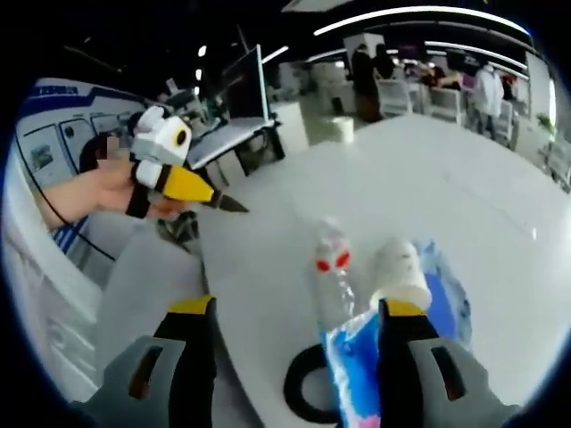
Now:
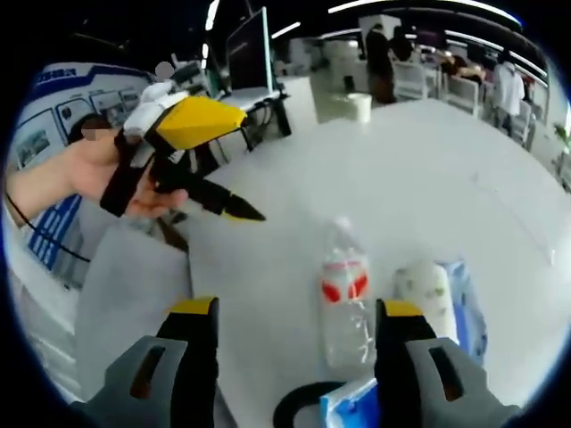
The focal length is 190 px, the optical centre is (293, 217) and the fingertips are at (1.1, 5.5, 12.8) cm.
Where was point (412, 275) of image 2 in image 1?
[385, 248]
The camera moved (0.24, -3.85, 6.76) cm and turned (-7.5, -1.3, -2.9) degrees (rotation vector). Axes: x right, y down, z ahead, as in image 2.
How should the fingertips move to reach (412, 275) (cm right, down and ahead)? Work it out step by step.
Match in image 1: (385, 248)
Lens distortion: too large to triangulate
Estimated depth ≈ 15.3 cm
Right of the camera ≈ 11.6 cm
Down from the camera ≈ 5.6 cm
From the fingertips = (right, down, depth) - fingertips = (11.6, 5.6, 15.3) - (1.1, 5.5, 12.8) = (10.5, 0.1, 2.5) cm
Between the fingers? no
